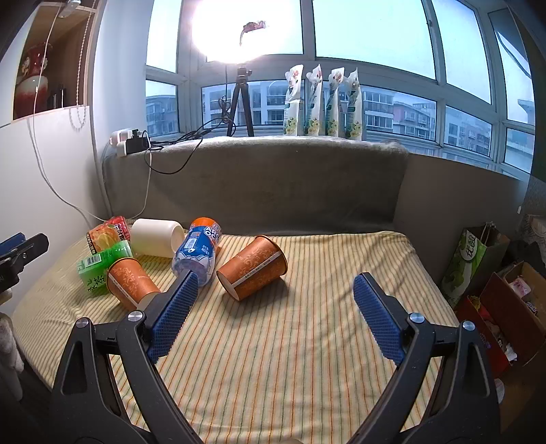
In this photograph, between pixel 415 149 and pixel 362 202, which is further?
pixel 415 149

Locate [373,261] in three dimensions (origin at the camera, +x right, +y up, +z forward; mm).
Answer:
(174, -79, 332)

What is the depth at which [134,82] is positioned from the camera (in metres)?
0.572

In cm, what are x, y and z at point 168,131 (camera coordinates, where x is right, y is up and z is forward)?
(-61.0, 49.0, 104.0)

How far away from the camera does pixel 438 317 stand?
0.200 meters

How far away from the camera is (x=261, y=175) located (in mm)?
447

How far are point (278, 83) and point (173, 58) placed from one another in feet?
2.146

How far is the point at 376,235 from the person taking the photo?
0.393 m

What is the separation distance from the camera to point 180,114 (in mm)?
1048

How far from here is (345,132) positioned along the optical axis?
1.842 ft

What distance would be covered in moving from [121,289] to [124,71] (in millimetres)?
782

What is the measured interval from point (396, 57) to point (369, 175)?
111.5 centimetres

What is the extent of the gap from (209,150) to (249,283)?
1.019 feet

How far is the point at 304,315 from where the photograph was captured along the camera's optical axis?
24.9 cm

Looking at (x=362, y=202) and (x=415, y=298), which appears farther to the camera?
(x=362, y=202)

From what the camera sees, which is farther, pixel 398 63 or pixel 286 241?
pixel 398 63

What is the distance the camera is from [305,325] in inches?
9.19

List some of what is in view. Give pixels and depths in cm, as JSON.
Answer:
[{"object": "grey cushion", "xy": [273, 184], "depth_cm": 45.3}, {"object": "blue-label bottle", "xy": [198, 253], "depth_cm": 28.9}]
